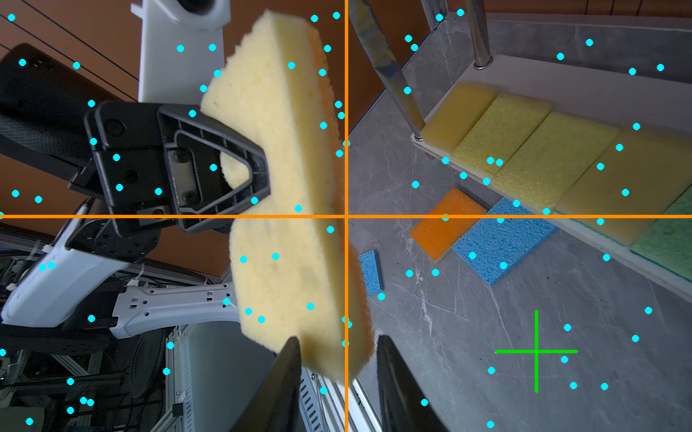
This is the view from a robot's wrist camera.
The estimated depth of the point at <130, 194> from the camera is 0.132 meters.
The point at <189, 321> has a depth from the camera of 0.403 meters.
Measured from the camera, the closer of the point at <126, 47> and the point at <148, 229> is the point at <148, 229>.
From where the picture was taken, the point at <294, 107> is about 0.086 meters away.
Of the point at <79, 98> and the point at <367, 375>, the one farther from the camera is the point at <367, 375>.
